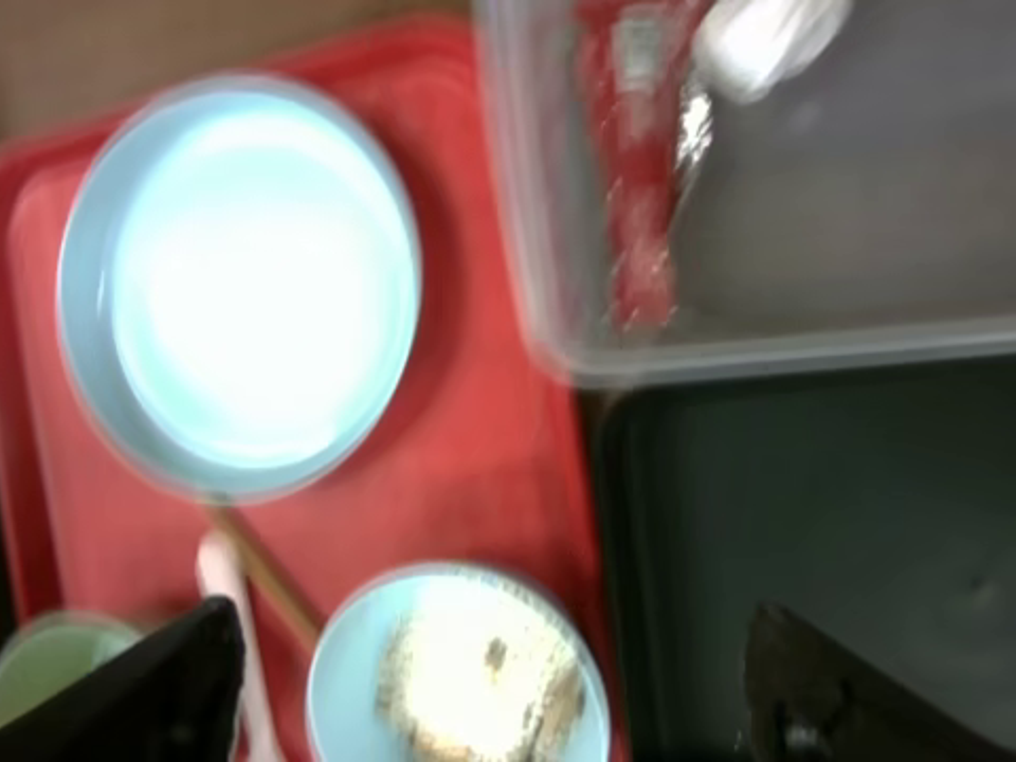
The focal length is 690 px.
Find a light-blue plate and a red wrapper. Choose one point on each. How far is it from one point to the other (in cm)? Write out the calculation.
Light-blue plate: at (240, 271), depth ~ 32.3 cm
Red wrapper: at (636, 30), depth ~ 26.5 cm
Difference across the image ~ 19.4 cm
Depth difference = 32.3 - 26.5 = 5.8 cm
Total distance = sqrt(difference across the image**2 + depth difference**2) = sqrt(19.4**2 + 5.8**2) = 20.2 cm
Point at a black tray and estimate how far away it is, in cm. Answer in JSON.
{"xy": [932, 500], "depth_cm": 25.7}
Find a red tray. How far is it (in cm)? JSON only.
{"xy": [462, 483], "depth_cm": 30.5}
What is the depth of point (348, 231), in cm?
30.4
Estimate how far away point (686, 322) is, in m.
0.273
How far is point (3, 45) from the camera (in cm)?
36.2
